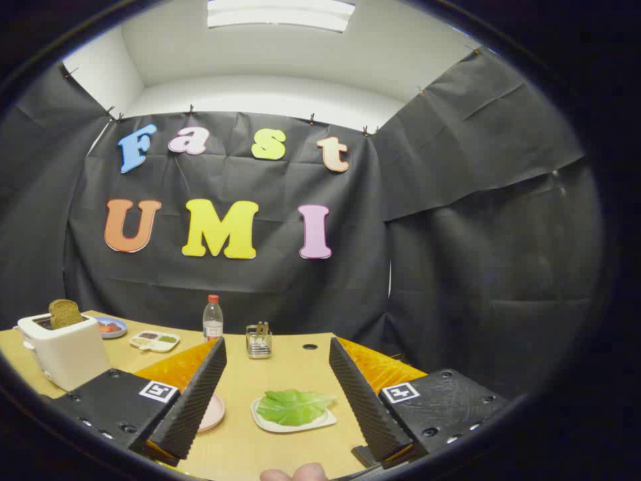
Euclidean the divided dish near (155, 341)–the surface at (284, 142) - 129 cm
sensor-to-surface at (284, 142) distance - 114 cm
measured distance the surface at (230, 208) to the surface at (307, 332) - 82 cm
depth of the divided dish near (155, 341) - 47 cm
the surface at (236, 391) camera depth - 34 cm
greater camera distance (the surface at (270, 115), the surface at (230, 208)) - the surface at (270, 115)
